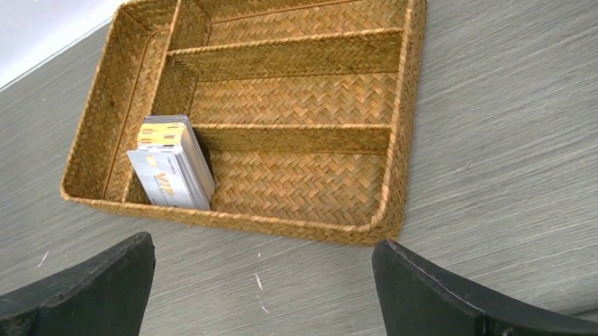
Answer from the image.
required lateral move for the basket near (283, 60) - right
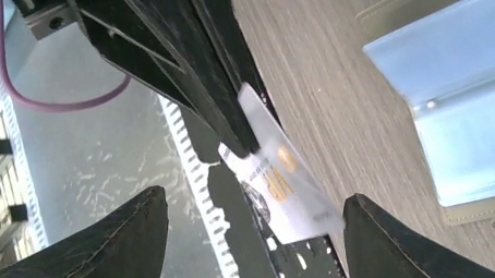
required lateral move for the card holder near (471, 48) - right
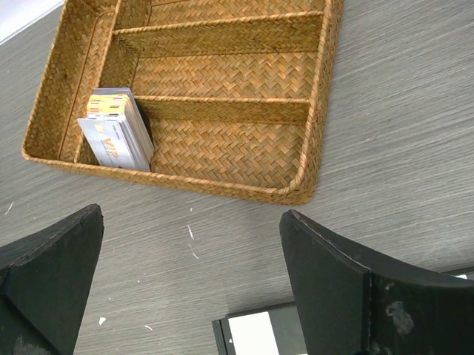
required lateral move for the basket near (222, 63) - right
